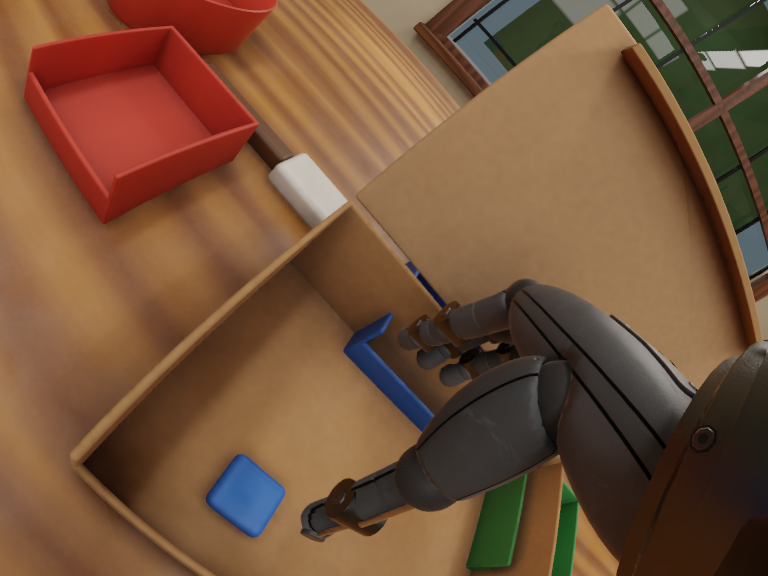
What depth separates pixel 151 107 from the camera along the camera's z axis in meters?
0.190

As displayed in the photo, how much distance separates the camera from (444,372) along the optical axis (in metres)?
0.183

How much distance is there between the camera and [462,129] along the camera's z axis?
15.8 cm

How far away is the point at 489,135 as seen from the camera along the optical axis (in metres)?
0.155

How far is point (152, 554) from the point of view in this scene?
4.08 inches

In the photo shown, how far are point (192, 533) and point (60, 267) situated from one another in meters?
0.121

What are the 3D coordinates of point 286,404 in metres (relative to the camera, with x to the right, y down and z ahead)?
(-0.047, 0.056, 0.177)

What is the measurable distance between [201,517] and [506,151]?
0.197 meters

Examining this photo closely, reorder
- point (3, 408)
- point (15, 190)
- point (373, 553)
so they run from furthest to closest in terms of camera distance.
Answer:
1. point (373, 553)
2. point (15, 190)
3. point (3, 408)

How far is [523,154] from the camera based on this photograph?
0.155 m

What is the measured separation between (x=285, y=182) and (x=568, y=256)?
171mm

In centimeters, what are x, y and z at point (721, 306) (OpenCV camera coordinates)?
(17.9, 1.0, 15.3)

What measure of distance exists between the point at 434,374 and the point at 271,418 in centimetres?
10.1

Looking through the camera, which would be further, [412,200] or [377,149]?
[377,149]

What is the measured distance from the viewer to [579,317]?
8.3 cm

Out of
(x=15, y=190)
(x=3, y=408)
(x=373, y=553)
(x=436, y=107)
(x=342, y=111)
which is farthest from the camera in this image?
(x=436, y=107)

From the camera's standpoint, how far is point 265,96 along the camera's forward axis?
0.280 metres

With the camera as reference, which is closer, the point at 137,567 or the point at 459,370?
the point at 137,567

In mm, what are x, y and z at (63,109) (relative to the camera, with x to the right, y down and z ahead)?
(-172, -96, 144)

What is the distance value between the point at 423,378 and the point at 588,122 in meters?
0.167

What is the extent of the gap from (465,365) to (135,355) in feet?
0.477

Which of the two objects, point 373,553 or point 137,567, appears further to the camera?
point 373,553

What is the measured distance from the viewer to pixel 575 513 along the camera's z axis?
10.55 inches
